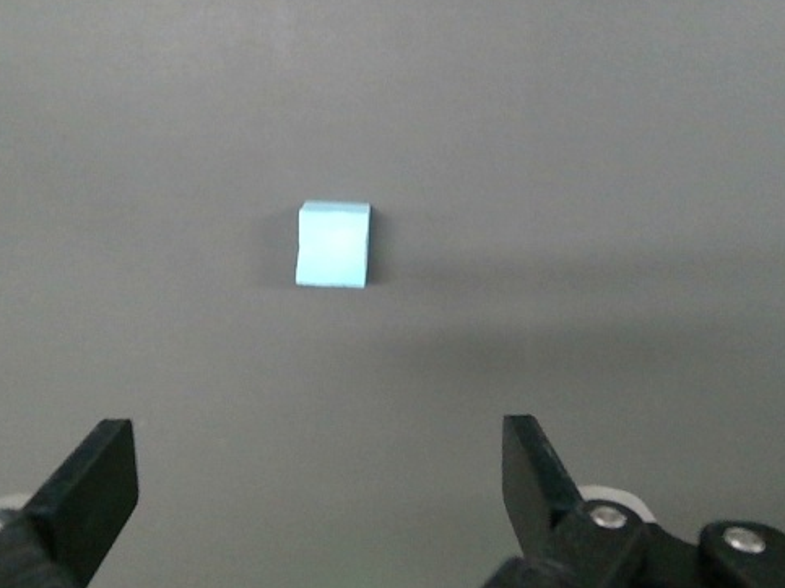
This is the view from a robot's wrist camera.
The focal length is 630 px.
> Determine whether the gripper is lined up with the light blue block seen at (332, 228) to a tolerance of 0.05 m.
[A] Yes
[B] No
[A] Yes
